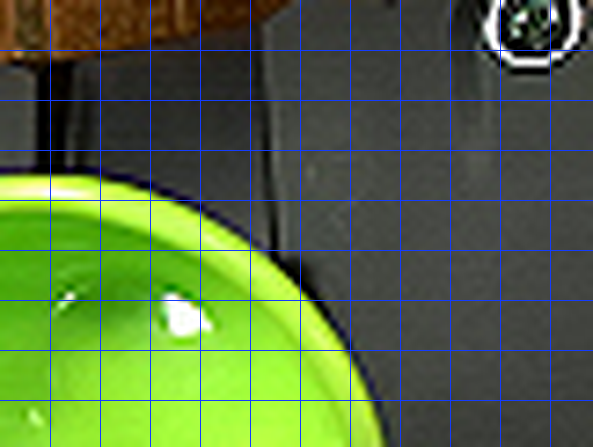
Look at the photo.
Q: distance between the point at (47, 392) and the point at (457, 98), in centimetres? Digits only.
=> 34.8
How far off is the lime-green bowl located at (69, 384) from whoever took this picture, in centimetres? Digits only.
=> 15.9
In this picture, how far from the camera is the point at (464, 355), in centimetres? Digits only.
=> 42.8
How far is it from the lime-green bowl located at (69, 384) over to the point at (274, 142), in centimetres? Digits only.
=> 32.4
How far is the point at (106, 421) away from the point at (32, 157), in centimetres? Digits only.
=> 39.9
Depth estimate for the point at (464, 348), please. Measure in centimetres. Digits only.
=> 42.9
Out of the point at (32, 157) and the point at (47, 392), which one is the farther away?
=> point at (32, 157)
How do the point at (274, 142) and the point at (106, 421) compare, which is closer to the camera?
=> point at (106, 421)
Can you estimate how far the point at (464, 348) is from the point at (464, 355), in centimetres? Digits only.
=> 0.5
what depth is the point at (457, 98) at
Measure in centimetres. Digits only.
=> 43.9
